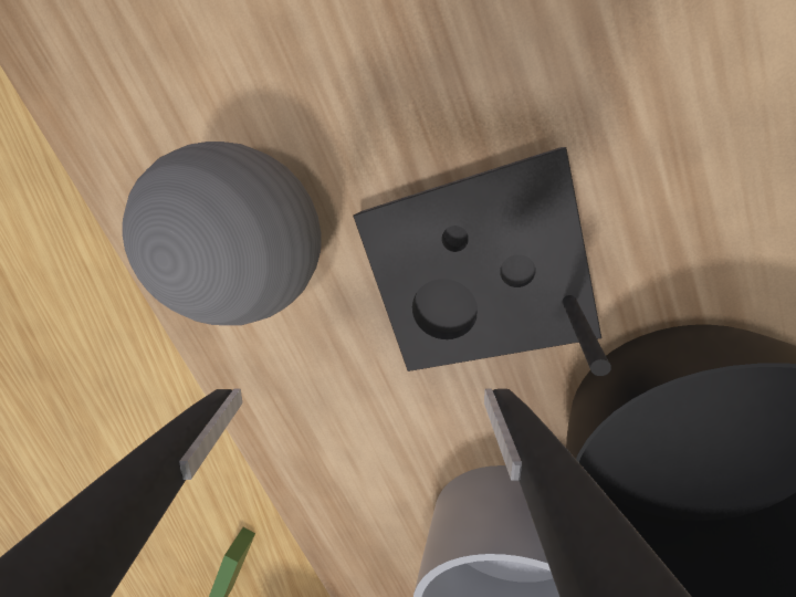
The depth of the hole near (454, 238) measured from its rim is 0.9 cm.
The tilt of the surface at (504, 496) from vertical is 4 deg.
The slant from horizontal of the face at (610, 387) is 82 deg.
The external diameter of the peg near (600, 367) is 0.5 cm.
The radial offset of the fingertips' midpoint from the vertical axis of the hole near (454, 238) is 2.8 cm.
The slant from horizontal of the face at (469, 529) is 87 deg.
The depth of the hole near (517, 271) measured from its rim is 0.4 cm.
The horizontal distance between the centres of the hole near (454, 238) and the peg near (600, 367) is 5.3 cm.
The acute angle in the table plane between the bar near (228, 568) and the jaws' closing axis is 66 deg.
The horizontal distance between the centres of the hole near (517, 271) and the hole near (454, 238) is 2.9 cm.
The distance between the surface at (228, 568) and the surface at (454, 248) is 27.0 cm.
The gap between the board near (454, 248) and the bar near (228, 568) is 19.6 cm.
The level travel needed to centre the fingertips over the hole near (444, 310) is 1.5 cm.
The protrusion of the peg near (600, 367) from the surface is 5.3 cm.
